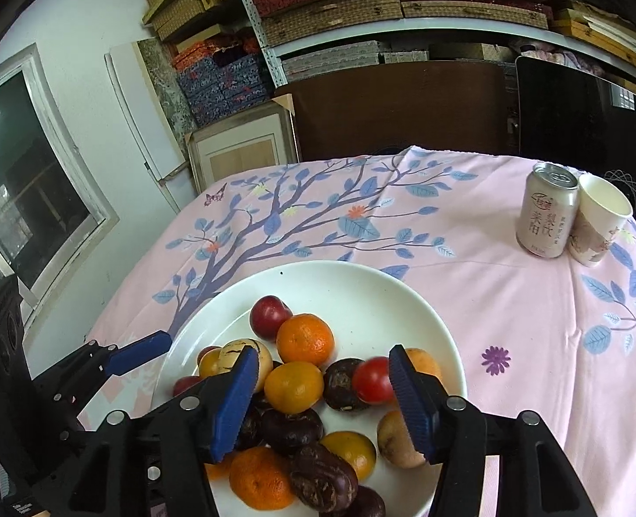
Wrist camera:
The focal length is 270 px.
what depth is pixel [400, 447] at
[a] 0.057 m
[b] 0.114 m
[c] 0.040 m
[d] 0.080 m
b
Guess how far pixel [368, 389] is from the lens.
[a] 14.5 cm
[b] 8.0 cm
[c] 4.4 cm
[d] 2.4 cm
a
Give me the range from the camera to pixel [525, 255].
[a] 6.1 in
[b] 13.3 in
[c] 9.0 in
c
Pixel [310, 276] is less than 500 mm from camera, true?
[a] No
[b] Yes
b
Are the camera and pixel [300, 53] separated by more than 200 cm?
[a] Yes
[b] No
b
